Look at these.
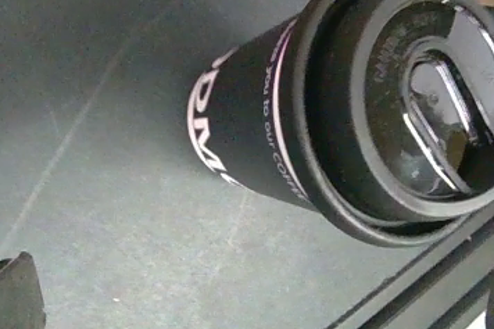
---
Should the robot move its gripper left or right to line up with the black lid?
Right

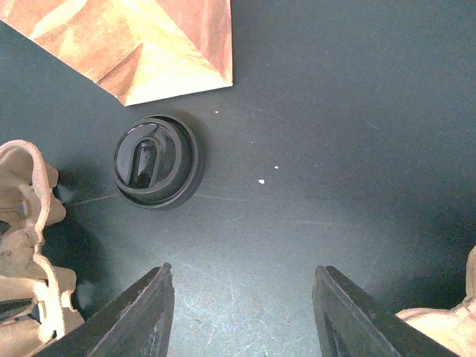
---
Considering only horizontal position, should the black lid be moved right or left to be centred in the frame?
Right

